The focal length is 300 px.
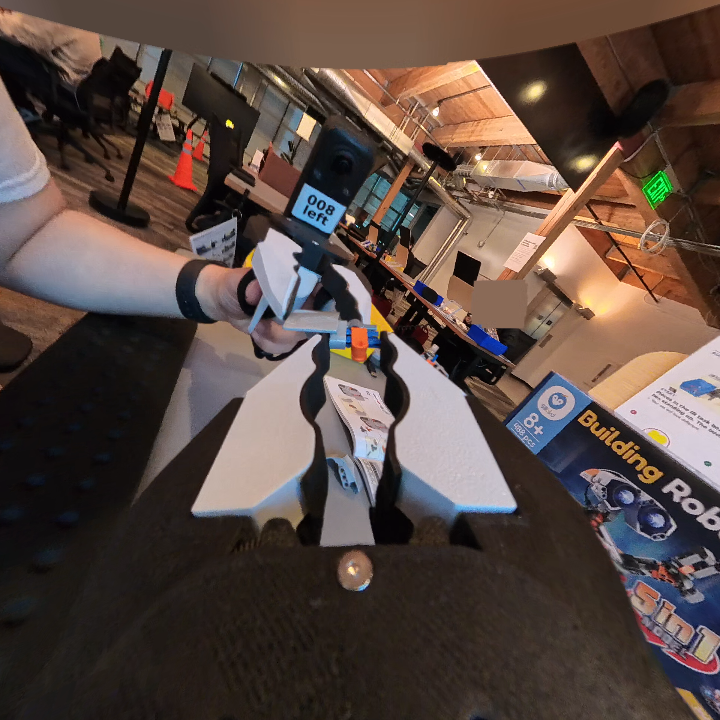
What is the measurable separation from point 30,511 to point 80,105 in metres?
3.735

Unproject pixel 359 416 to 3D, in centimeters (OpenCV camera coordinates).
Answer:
(0.0, 8.6, 45.9)

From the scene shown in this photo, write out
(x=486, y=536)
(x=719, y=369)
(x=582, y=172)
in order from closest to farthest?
(x=486, y=536), (x=719, y=369), (x=582, y=172)

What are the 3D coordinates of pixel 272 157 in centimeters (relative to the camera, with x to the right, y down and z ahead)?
(-70.5, -162.3, 242.3)

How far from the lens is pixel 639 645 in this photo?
0.045 metres

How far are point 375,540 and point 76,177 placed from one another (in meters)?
3.570

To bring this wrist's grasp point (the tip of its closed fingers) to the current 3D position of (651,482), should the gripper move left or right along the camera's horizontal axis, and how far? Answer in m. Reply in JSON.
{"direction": "right", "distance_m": 0.286}

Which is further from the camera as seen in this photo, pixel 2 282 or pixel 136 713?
pixel 2 282

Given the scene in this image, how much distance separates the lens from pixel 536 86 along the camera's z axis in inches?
98.13

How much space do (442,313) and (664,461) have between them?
260.6 cm

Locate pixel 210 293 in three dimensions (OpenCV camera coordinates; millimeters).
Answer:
(-139, -62, 280)

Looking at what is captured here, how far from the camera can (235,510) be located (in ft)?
0.207

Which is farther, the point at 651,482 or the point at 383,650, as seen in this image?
the point at 651,482

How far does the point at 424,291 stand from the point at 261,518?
10.064 feet

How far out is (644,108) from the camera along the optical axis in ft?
8.364

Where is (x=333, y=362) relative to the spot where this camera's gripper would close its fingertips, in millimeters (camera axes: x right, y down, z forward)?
(-52, 17, 447)

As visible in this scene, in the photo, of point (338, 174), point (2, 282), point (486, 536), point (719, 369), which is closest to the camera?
point (486, 536)

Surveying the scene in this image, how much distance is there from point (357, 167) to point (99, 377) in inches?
10.76

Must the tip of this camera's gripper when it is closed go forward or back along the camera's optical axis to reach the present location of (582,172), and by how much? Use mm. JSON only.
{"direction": "forward", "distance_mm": 2867}

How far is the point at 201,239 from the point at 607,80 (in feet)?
11.886

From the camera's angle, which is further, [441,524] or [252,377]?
[252,377]

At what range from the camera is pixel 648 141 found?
9.832 ft

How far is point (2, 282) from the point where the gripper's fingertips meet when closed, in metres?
0.359

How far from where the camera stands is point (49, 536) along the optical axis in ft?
0.528

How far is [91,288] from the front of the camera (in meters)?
0.283

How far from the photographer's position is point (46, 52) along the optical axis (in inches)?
85.11

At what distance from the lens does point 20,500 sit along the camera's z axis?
166 millimetres
